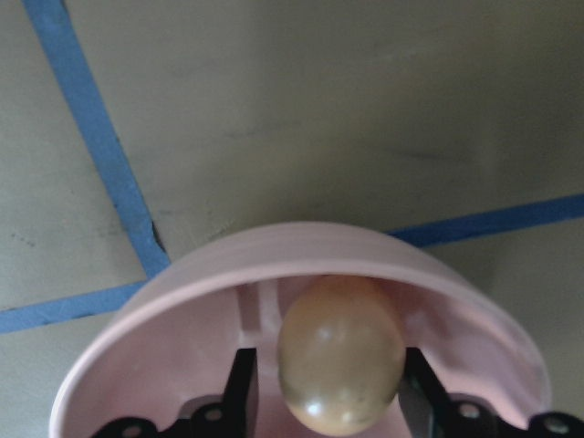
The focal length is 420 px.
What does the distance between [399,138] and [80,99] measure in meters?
0.10

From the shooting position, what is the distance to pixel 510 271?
16.1 centimetres

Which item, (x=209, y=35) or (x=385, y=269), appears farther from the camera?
(x=209, y=35)

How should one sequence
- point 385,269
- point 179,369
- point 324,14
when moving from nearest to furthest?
point 385,269, point 324,14, point 179,369

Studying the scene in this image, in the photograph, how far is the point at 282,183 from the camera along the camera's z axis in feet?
0.45

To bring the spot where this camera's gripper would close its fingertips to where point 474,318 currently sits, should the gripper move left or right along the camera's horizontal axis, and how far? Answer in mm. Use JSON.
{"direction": "right", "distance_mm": 39}

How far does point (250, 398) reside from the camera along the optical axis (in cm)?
13.4

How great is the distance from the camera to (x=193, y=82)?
120 mm

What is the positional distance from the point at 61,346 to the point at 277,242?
0.385ft

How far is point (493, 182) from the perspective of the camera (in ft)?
0.47

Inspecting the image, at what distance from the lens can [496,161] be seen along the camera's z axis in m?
0.14

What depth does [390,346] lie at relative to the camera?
0.411 ft

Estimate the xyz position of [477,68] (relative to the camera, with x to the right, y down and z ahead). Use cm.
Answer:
(5.3, -4.4, 12.4)

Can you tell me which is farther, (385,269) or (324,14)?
(324,14)

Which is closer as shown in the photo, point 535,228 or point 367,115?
point 367,115

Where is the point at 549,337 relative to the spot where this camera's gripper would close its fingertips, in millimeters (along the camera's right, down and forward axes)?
(96, -8, 18)

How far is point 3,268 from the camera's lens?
0.14m

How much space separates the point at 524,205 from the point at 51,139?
15.5 centimetres

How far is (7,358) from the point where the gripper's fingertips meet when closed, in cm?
12.4

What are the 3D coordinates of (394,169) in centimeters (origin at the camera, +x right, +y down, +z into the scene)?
(3.2, -1.6, 13.7)

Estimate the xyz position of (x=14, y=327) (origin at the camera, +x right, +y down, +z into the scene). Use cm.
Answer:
(-10.5, 4.1, 15.6)

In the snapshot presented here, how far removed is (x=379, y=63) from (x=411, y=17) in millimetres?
14

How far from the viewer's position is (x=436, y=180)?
14.0 cm

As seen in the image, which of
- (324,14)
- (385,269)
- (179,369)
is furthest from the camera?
(179,369)

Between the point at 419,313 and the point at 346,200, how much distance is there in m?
0.05

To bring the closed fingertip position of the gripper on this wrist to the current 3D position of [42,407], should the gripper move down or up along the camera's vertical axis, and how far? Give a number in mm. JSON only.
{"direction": "down", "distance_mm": 22}

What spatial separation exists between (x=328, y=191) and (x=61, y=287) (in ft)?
0.33
